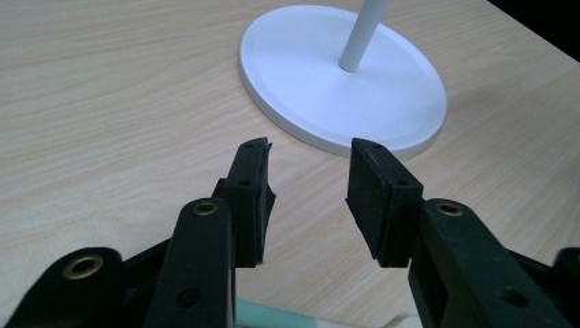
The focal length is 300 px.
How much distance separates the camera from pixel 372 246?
0.089 m

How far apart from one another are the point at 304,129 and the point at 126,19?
203 mm

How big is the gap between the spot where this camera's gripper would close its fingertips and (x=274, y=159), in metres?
0.115

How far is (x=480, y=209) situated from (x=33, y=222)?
1.014ft

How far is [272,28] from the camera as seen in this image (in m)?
0.301

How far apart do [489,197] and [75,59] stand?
14.17 inches

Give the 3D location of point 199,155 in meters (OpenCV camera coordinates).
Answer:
(-0.065, -0.006, 0.213)

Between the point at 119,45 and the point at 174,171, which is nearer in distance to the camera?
the point at 174,171

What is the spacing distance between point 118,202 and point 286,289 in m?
0.115

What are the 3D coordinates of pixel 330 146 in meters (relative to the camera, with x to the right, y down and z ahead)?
(0.032, -0.014, 0.235)

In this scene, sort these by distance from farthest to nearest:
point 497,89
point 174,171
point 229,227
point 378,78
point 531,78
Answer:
point 531,78
point 497,89
point 378,78
point 174,171
point 229,227

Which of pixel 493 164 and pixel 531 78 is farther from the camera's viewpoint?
pixel 531 78

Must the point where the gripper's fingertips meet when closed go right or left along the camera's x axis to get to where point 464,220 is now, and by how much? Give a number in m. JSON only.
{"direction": "right", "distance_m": 0.031}

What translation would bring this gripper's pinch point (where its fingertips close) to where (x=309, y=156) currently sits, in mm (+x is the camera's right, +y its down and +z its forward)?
(6, -8, 122)

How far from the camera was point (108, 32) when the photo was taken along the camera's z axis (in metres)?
0.264

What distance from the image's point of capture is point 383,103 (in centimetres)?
27.3

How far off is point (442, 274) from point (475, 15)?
1.749 ft

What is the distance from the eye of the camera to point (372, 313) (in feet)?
0.582

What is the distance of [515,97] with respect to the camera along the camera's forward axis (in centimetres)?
34.8

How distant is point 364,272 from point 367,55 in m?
0.222

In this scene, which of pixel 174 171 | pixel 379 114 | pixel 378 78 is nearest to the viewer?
pixel 174 171

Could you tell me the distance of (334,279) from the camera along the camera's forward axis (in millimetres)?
184

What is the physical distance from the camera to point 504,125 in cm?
31.2

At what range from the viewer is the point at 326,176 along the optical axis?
0.226 meters

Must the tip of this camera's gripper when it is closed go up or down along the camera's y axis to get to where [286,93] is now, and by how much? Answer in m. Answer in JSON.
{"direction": "up", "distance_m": 0.062}

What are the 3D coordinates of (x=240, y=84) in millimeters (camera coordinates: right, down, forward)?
(-44, -71, 262)

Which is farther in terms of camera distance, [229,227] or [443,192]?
[443,192]
